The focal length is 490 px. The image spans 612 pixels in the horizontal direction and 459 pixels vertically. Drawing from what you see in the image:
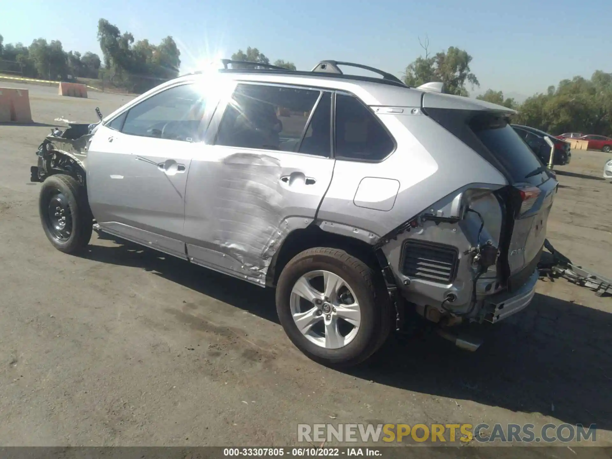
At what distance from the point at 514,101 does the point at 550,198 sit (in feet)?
174

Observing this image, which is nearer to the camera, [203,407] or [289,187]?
[203,407]

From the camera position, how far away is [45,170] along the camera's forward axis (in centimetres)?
573

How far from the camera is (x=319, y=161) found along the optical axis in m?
3.50

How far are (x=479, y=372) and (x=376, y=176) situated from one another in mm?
1684

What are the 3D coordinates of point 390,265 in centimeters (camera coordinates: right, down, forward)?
(55, 23, 318)

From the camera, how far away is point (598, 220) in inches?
379

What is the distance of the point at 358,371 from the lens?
140 inches

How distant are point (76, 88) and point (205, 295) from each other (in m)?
46.5

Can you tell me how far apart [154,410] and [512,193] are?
2.54m

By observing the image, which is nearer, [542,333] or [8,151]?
[542,333]

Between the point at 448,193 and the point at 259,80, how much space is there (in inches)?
74.6

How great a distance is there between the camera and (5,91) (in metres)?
19.0

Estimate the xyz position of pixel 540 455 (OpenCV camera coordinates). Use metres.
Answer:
(1.35, 1.30, 2.84)

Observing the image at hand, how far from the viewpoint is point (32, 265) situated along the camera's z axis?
5.02m

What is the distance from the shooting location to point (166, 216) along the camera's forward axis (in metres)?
4.37

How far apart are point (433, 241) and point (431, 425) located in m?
1.12

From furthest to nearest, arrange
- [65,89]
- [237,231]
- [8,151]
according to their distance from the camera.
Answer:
[65,89], [8,151], [237,231]

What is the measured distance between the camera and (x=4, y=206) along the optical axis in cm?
709

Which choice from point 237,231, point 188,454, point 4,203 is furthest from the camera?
point 4,203

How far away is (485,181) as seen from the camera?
2.96 metres

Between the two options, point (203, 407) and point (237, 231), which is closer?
point (203, 407)

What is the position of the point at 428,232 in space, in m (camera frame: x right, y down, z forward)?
(0.75, 0.02, 3.02)
